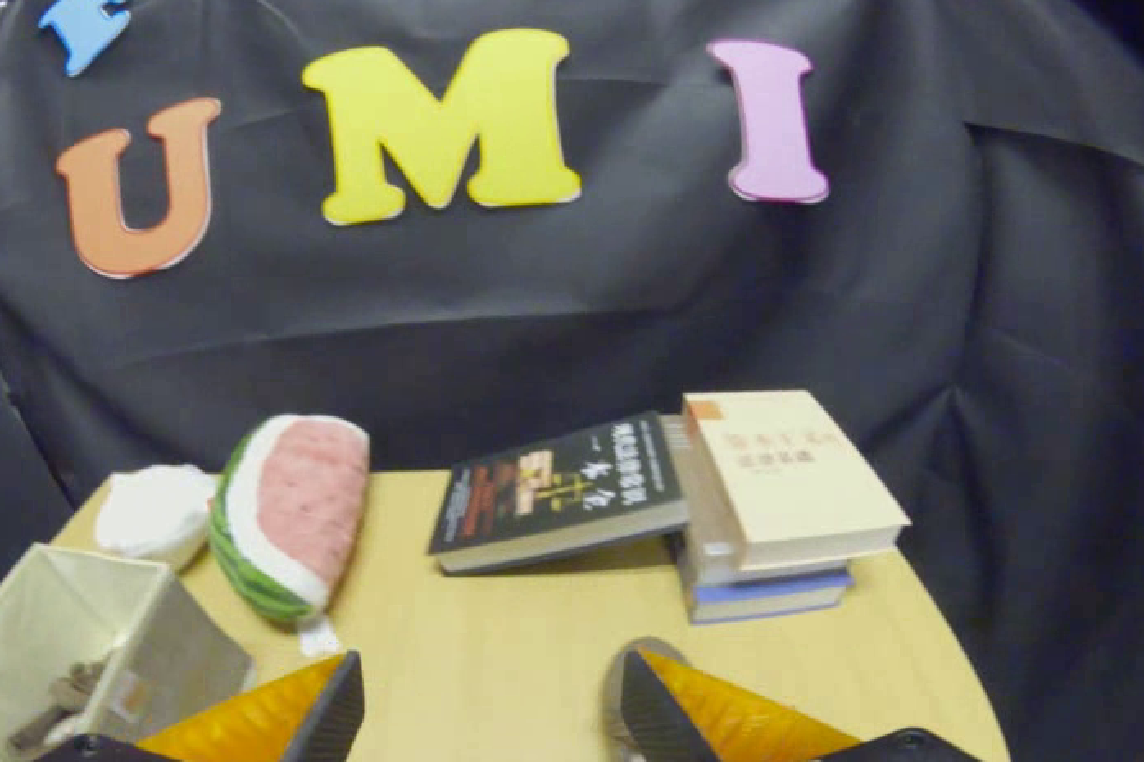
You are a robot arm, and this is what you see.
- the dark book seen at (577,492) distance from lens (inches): 20.8
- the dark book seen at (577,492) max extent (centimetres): 25.9
